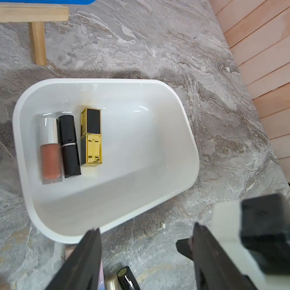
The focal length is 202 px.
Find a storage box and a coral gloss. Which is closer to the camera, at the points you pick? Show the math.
Storage box: at (138, 161), depth ≈ 32.5 cm
Coral gloss: at (50, 152), depth ≈ 23.7 cm
Compare the depths: 23.7 < 32.5
Answer: coral gloss
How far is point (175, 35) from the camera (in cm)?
50.2
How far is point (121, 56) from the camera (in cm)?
37.9
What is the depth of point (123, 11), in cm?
42.3
